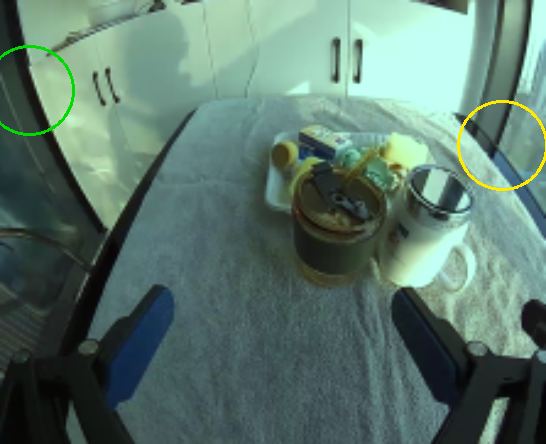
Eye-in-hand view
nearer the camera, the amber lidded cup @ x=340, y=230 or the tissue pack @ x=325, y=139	The amber lidded cup.
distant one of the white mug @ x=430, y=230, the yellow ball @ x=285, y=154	The yellow ball.
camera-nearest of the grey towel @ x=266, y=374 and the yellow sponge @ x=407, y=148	The grey towel.
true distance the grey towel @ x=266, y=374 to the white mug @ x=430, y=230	8 inches.
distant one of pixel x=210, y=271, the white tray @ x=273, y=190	The white tray @ x=273, y=190.
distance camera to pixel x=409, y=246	10 inches.
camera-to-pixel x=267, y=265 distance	13 inches.
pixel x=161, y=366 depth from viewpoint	10 inches.
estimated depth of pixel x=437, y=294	11 inches.
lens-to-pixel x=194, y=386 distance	9 inches.
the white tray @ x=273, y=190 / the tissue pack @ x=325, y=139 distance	5 inches.
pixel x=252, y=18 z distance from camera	22 inches.
